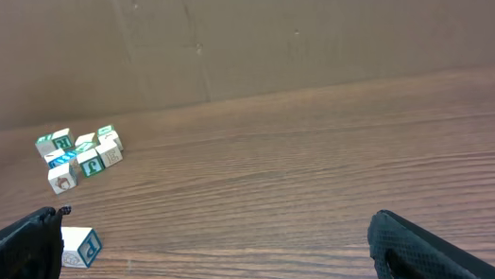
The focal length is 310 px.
After going 20 centimeters forward, am I still short of the green-lettered cube at [88, 159]?
Answer:
Yes
How far must I translate sideways so my jaws align with the green-lettered cube at [88, 159]? In centimeters, please. Use a full sentence.
Answer:
The horizontal offset in the image from the tool tip to the green-lettered cube at [88, 159] is 21.4 centimeters to the left.
